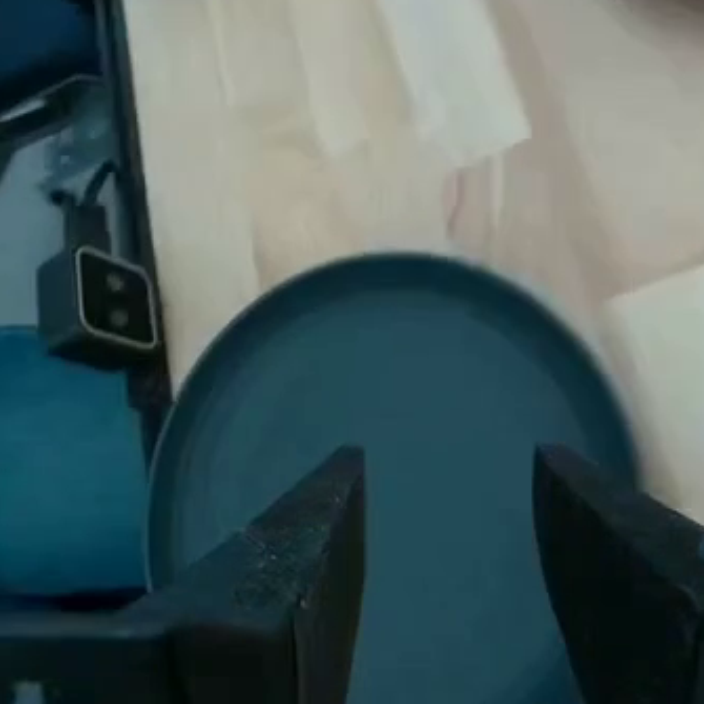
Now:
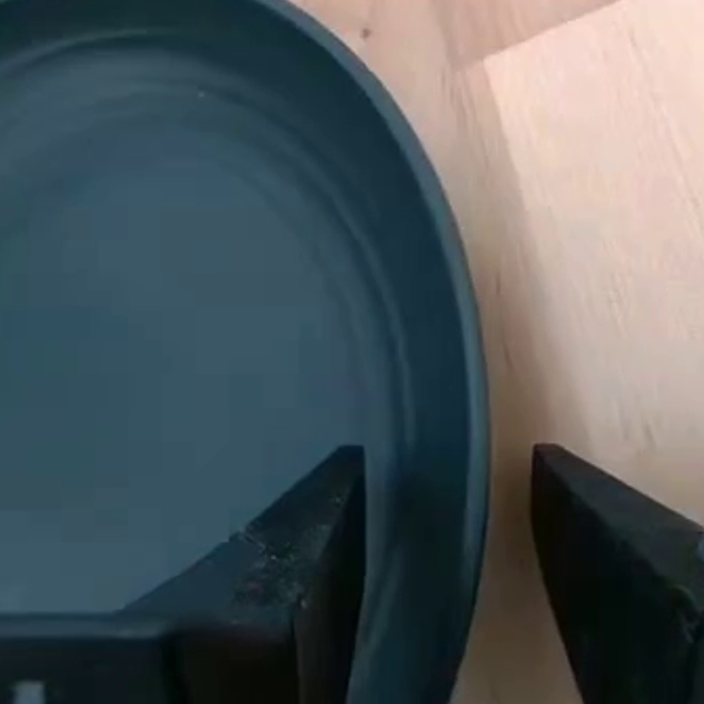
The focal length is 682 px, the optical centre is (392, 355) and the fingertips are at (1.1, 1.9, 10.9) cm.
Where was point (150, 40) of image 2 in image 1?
[399, 283]
